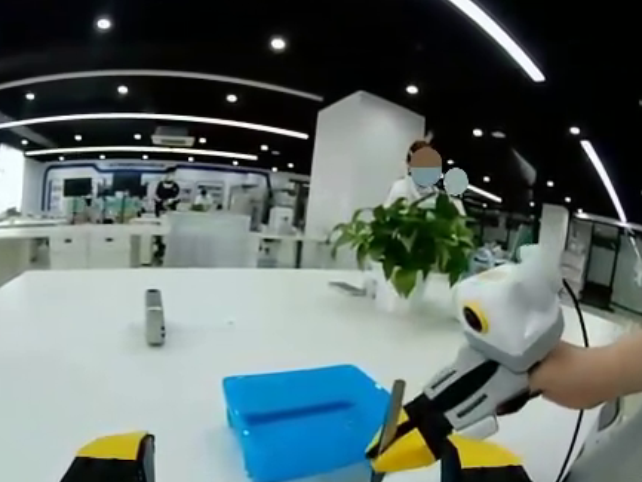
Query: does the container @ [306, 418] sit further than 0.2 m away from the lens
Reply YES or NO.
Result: YES
